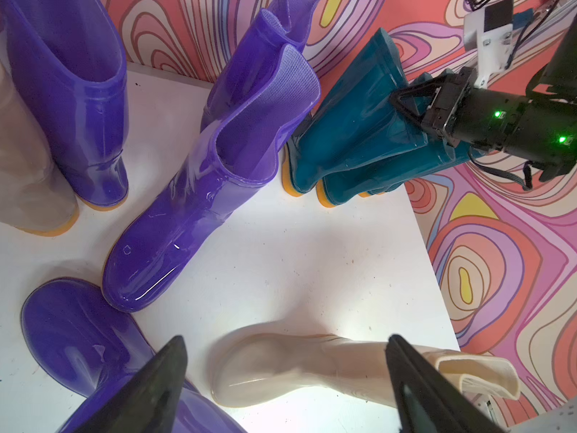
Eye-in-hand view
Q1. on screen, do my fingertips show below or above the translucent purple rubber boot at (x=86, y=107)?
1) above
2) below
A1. 2

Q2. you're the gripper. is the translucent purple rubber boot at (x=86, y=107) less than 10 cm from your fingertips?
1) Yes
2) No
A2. 2

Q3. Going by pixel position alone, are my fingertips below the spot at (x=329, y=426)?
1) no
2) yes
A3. 1

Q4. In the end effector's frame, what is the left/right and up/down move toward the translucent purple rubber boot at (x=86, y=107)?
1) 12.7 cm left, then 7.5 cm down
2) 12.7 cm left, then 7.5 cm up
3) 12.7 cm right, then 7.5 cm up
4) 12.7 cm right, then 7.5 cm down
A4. 2

